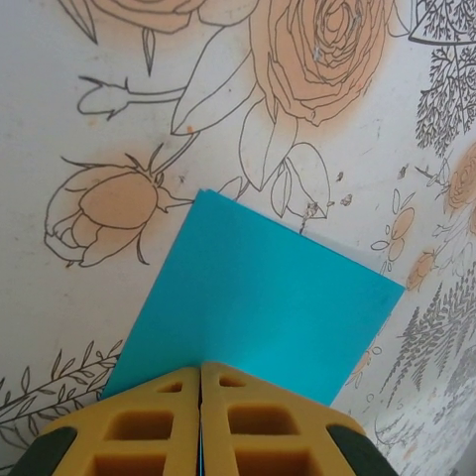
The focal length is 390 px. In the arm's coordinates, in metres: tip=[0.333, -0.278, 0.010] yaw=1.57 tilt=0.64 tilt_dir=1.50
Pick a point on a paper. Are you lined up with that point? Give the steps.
Paper: at (261, 297)
Spot straight below the gripper: (196, 380)
Offset right in the picture ≈ 0.018 m
Offset up in the picture ≈ 0.018 m
Picture right, in the arm's axes = (cos(yaw), sin(yaw)) = (cos(1.57), sin(1.57)) = (0.001, 1.000)
Picture up, in the arm's axes = (-sin(yaw), cos(yaw)) = (-1.000, 0.001)
Move = offset right × picture right + offset up × picture up = 0.018 × (0.001, 1.000) + 0.018 × (-1.000, 0.001) = (-0.018, 0.018) m
Goal = tip + move = (0.333, -0.278) + (-0.018, 0.018) = (0.315, -0.260) m
Length of the move = √((-0.018)² + 0.018²) = 0.025 m
Lined up (within 0.02 m)? 0.025 ≥ 0.02, so no
